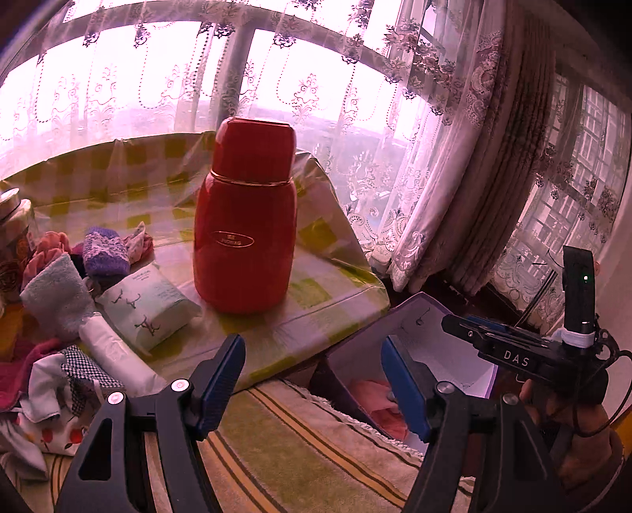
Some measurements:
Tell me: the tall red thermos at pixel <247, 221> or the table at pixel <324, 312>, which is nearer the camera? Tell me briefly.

The tall red thermos, by the look of it.

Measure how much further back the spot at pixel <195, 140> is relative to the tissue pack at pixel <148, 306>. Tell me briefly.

The gap is 32.3 cm.

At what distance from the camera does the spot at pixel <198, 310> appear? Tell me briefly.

Maybe 26.6 cm.

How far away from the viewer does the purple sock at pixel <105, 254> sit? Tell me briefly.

I'd estimate 24.4 cm.

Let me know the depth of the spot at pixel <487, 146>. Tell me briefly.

Depth: 81.3 cm.

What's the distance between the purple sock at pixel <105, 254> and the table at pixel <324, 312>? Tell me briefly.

The distance is about 32.6 cm.

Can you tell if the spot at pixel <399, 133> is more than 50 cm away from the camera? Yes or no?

yes

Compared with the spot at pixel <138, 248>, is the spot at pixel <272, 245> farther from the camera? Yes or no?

no

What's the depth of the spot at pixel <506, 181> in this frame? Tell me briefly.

112.4 cm or so.

